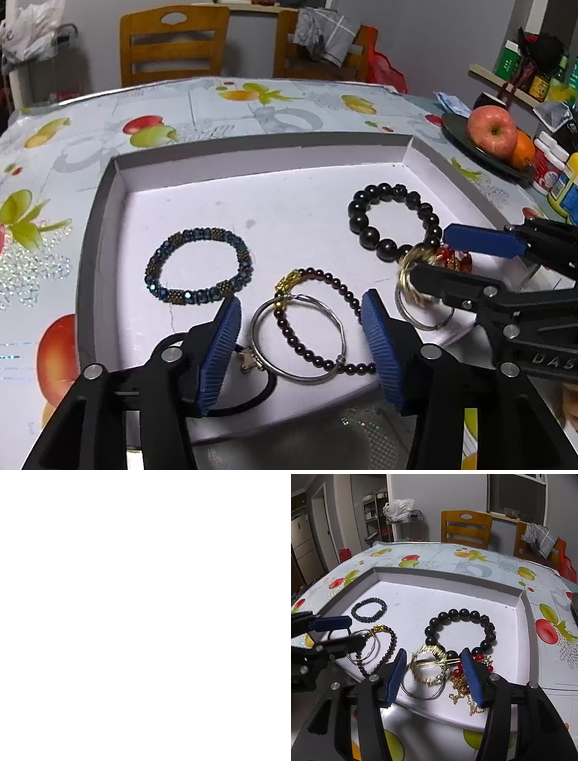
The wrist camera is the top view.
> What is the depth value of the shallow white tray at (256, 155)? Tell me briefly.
That's 226 mm.
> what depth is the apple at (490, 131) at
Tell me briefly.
I'd say 319 mm.
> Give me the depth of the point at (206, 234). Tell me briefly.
Maybe 180 mm.
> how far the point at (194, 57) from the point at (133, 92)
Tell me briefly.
approx 655 mm
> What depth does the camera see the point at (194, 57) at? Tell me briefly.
The depth is 851 mm.
